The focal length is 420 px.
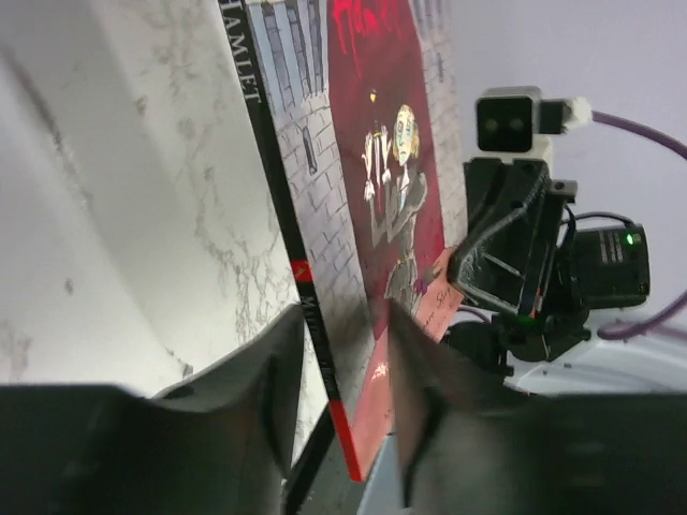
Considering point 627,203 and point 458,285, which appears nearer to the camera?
point 458,285

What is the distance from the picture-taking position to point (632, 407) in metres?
0.033

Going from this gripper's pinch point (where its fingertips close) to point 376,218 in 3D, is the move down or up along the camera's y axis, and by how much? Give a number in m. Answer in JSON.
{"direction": "up", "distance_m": 0.032}

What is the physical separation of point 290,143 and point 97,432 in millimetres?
81

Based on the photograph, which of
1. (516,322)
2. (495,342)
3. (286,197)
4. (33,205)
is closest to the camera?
(286,197)

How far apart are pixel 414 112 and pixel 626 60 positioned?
1.866 feet

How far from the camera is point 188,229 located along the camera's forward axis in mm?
255

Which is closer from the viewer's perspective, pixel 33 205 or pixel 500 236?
pixel 33 205

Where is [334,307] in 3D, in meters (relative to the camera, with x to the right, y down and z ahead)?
(-0.004, 0.014, 0.122)

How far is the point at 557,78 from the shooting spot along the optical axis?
597 millimetres

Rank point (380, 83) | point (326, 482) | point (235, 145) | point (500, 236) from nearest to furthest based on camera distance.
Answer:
1. point (380, 83)
2. point (500, 236)
3. point (235, 145)
4. point (326, 482)

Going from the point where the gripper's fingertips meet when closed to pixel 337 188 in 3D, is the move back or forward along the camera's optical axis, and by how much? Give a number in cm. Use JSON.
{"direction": "back", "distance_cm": 2.9}

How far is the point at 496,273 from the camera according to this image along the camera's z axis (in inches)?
9.99

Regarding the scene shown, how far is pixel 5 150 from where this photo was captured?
0.168 metres

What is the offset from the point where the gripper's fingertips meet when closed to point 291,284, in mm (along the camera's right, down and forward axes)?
(-48, 3, 208)

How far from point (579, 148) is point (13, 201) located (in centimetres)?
69.0

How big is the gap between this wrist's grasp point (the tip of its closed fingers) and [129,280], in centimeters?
13.3

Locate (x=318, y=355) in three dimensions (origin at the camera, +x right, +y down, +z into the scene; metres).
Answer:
(-0.009, 0.028, 0.124)

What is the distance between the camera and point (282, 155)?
10.0 cm

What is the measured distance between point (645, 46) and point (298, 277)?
0.652 m

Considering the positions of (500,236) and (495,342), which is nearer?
(500,236)

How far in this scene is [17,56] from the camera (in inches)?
6.78

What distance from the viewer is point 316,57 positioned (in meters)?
0.108

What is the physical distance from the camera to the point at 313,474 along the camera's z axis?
0.391 m

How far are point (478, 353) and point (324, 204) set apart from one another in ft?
1.397

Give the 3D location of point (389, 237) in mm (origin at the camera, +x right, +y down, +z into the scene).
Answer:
(14, -8, 151)

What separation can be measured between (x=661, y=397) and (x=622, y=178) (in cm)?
73.2
